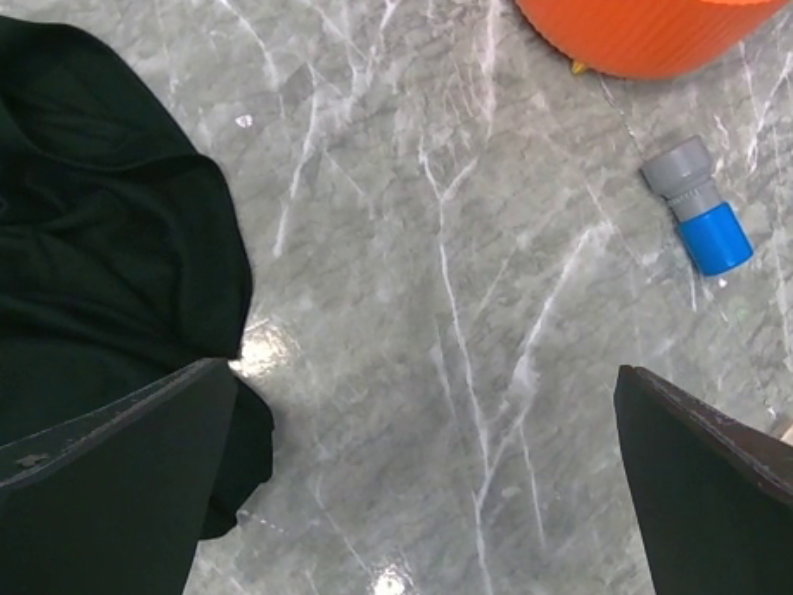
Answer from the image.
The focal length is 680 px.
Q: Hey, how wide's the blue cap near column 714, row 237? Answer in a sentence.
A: The blue cap near column 714, row 237 measures 2.7 centimetres across.
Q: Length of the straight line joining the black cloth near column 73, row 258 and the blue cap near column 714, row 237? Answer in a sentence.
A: The distance separating the black cloth near column 73, row 258 and the blue cap near column 714, row 237 is roughly 29.1 centimetres.
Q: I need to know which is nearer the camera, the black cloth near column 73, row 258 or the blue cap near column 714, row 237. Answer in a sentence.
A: Out of the black cloth near column 73, row 258 and the blue cap near column 714, row 237, closest to the camera is the black cloth.
